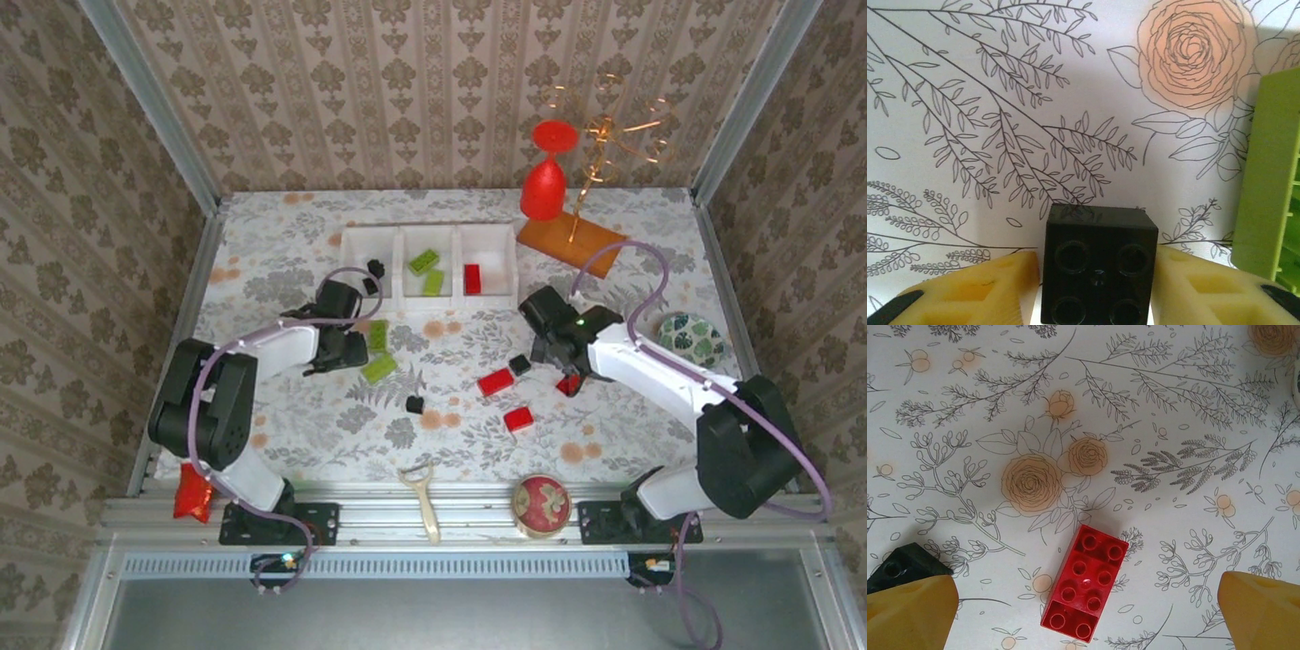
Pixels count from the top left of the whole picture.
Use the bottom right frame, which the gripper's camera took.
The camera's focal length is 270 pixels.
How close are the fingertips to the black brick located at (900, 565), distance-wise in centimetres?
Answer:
The gap between the jaw tips and the black brick located at (900, 565) is about 11.1 centimetres.
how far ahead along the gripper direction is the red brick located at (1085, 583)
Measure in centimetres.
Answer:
The red brick located at (1085, 583) lies ahead of the gripper tips, along the gripper axis, by 4.7 centimetres.
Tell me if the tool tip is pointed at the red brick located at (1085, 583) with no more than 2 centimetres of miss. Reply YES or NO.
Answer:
NO
